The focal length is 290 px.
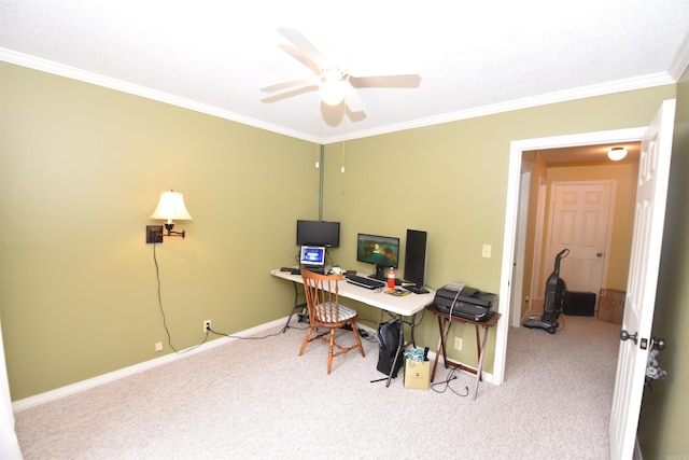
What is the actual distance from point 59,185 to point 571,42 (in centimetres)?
331

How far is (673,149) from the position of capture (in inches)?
68.2

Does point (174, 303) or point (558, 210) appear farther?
point (558, 210)

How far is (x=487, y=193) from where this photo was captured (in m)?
2.52

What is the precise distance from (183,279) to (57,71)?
69.4 inches

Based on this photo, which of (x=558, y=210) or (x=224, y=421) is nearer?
(x=224, y=421)

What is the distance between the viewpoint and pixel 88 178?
2164 mm

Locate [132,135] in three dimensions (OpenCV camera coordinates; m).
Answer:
(-1.69, -0.76, 2.33)

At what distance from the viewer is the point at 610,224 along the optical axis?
14.0 feet

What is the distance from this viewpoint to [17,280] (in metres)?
1.95

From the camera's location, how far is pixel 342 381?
8.08ft

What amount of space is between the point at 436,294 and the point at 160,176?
101 inches

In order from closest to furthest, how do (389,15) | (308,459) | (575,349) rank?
1. (389,15)
2. (308,459)
3. (575,349)

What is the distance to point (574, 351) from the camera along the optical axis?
314 cm

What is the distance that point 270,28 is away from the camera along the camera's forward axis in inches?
59.0

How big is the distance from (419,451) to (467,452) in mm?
292

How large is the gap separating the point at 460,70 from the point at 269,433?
264 cm

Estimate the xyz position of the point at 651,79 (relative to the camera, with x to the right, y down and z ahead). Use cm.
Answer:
(193, -94, 183)

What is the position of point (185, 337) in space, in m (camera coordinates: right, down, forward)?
(-1.51, 1.03, 2.78)

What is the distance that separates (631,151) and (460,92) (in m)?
3.16

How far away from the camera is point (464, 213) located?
2.65 meters

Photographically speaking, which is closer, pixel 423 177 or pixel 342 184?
pixel 423 177

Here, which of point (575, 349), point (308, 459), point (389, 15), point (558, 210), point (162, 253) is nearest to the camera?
point (389, 15)
